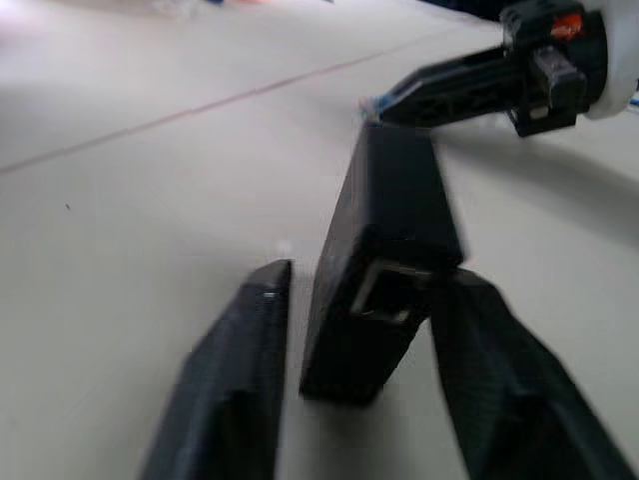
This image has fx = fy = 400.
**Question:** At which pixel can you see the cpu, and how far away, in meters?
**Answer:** I can't see the cpu here.

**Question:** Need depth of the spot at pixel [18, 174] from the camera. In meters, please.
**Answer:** 0.152 metres

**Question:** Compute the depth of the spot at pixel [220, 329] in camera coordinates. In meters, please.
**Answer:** 0.071 metres

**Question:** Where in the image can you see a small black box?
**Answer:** [380, 256]

